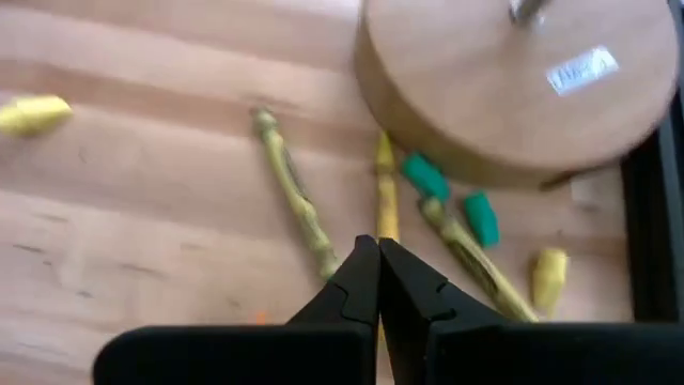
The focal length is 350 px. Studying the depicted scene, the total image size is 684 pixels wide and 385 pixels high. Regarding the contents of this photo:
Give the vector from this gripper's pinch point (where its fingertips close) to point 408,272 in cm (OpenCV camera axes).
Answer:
(0.3, 0.0, -3.0)

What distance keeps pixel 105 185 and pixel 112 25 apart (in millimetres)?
84

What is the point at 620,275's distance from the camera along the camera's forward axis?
0.503 feet

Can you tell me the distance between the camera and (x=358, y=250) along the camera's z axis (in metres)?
0.092

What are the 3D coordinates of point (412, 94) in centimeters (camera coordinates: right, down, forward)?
(2.5, -3.8, 13.4)

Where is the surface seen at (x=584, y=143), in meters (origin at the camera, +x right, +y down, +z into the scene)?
(0.092, -0.019, 0.134)

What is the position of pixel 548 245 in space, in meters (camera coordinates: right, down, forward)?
(0.089, 0.024, 0.154)

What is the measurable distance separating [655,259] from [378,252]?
137mm

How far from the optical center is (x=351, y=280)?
7.4 centimetres

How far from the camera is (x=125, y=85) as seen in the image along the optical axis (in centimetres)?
16.1

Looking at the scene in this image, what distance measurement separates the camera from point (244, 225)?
14.7 centimetres

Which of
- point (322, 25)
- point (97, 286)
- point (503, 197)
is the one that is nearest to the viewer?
point (97, 286)

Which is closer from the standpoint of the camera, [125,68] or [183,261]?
[183,261]

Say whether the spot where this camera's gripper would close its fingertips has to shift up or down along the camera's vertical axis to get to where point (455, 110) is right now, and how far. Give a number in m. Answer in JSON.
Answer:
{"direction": "up", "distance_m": 0.050}

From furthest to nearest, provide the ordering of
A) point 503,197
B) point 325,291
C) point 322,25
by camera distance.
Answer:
1. point 322,25
2. point 503,197
3. point 325,291

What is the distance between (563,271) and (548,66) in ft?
0.279

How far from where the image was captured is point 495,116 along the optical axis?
0.440 feet

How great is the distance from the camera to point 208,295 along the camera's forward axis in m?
0.137

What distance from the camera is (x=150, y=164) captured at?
151mm

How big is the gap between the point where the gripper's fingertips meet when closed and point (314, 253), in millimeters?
45

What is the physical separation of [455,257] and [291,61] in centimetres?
12.2

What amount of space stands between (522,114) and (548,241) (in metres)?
0.060

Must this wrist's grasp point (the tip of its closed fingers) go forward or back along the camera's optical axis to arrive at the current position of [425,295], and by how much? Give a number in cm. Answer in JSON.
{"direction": "back", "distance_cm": 4.2}

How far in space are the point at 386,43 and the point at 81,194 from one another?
0.466 ft

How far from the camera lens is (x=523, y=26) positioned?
0.145 metres

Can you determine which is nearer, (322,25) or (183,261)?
(183,261)

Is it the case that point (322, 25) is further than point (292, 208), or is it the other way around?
point (322, 25)
